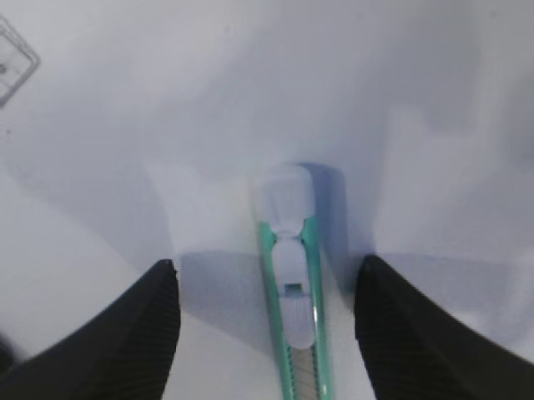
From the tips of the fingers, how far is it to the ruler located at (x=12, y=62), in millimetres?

Distance is 89mm.

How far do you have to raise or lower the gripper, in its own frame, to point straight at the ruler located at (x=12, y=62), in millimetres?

It's 57mm up.

